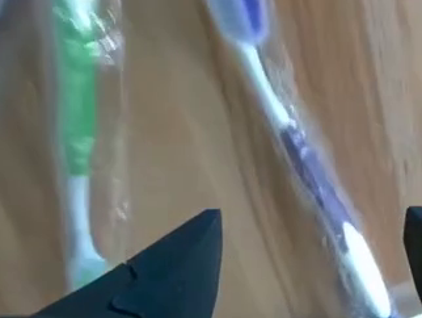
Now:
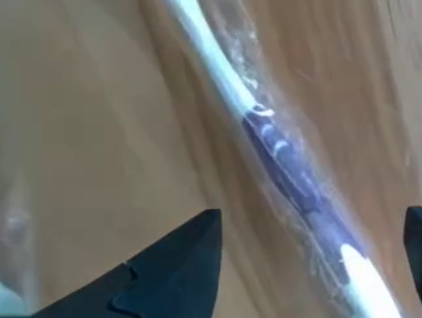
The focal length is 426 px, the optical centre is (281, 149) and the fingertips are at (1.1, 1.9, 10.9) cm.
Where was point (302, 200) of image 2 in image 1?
[319, 190]
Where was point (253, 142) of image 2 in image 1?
[286, 148]
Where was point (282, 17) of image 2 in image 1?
[311, 62]
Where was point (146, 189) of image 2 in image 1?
[204, 179]
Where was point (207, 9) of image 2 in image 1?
[263, 58]
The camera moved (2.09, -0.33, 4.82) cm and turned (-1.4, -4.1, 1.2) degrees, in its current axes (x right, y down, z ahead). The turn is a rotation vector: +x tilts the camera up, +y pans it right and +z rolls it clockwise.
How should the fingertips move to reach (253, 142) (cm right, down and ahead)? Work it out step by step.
In image 1: (286, 148)
Lens distortion: small
With the camera's turn undone = (286, 148) rotated by (1.4, 4.1, -1.2) degrees = (316, 137)
Shift in x = 316 − 253 = 63 px
Pixels from centre = 316 − 281 = 35 px
Depth = (focal length × move right − pixels from centre × move ahead) ÷ shift = (426 × 2.09 − 35 × 4.82) ÷ 63 = (890.34 − 168.7) ÷ 63 = 721.64 ÷ 63 = 11.5 cm
Right of the camera = (x − centre x) × depth ÷ focal length = (253 − 281) × 11.5 ÷ 426 = -0.8 cm
Down from the camera = (y − centre y) × depth ÷ focal length = (142 − 149) × 11.5 ÷ 426 = -0.2 cm
From the fingertips = (right, down, depth) − fingertips = (-0.8, -0.2, 11.5) − (1.1, 1.9, 10.9) = (-1.9, -2.1, 0.6) cm
Between the fingers? maybe
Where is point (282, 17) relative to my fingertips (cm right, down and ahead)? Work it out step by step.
In image 1: (311, 62)
Lens distortion: small
With the camera's turn undone = (311, 62) rotated by (1.4, 4.1, -1.2) degrees = (340, 49)
Shift in x = 340 − 282 = 58 px
Pixels from centre = 340 − 281 = 59 px
Depth = (focal length × move right − pixels from centre × move ahead) ÷ shift = (426 × 2.09 − 59 × 4.82) ÷ 58 = (890.34 − 284.38) ÷ 58 = 605.96 ÷ 58 = 10.4 cm
Right of the camera = (x − centre x) × depth ÷ focal length = (282 − 281) × 10.4 ÷ 426 = 0.0 cm
Down from the camera = (y − centre y) × depth ÷ focal length = (17 − 149) × 10.4 ÷ 426 = -3.2 cm
From the fingertips = (right, down, depth) − fingertips = (0.0, -3.2, 10.4) − (1.1, 1.9, 10.9) = (-1.1, -5.1, -0.5) cm
Between the fingers? no
